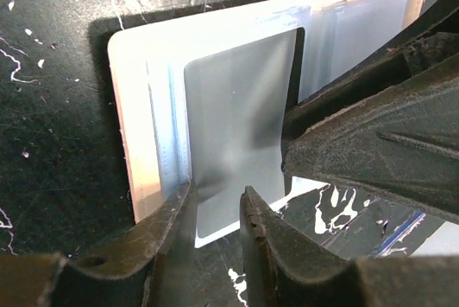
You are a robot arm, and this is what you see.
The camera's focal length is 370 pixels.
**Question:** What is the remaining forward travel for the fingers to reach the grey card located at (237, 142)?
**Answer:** 0.7 in.

